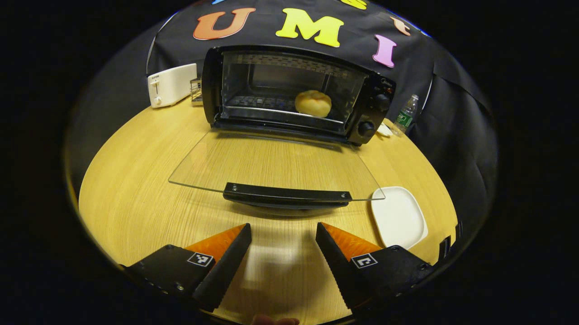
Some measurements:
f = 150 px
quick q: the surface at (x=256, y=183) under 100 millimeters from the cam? no
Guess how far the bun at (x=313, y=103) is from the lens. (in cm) about 21.8 centimeters
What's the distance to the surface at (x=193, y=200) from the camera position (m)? about 0.143 meters
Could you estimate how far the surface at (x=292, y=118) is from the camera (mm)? about 240 millimeters
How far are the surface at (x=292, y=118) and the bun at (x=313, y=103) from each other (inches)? about 1.9 inches
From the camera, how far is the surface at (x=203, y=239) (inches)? about 4.5 inches
